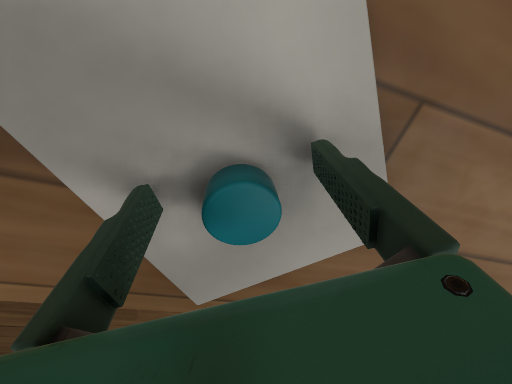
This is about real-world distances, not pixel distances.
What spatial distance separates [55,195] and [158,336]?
0.172m

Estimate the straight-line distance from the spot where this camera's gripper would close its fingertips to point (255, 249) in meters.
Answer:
0.081

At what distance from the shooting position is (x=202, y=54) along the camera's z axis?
117 mm

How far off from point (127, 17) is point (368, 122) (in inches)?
5.76

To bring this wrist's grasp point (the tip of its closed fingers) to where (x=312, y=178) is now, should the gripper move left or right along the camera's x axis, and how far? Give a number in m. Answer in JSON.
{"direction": "right", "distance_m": 0.057}

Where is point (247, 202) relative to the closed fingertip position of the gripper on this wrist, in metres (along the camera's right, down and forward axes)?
(0.010, 0.016, -0.009)

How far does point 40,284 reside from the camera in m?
0.205

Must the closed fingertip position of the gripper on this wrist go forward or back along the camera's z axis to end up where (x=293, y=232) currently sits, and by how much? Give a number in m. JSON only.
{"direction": "forward", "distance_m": 0.046}

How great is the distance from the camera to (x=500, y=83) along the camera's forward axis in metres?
0.149

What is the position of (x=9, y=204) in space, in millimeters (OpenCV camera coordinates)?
(-177, 9, 160)

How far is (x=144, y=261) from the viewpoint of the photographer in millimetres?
203

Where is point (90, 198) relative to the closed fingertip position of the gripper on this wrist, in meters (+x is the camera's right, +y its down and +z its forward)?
(-0.101, 0.014, 0.010)

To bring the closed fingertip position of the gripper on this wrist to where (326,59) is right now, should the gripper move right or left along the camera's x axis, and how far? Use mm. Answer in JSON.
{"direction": "right", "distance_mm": 54}

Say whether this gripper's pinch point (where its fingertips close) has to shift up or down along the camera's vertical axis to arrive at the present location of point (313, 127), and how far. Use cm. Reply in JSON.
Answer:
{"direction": "up", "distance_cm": 3.3}

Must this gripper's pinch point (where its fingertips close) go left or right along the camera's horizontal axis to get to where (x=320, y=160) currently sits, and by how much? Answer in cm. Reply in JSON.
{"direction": "right", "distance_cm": 5.1}

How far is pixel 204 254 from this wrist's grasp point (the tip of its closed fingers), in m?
0.086

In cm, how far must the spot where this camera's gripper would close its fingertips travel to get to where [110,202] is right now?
9.1

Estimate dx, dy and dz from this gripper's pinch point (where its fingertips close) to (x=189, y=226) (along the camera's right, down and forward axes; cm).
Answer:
(-3.8, 3.7, 3.2)

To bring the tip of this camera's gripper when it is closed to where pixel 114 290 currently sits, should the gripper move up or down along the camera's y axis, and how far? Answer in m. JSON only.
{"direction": "down", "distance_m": 0.050}

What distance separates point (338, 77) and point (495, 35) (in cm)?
10.0
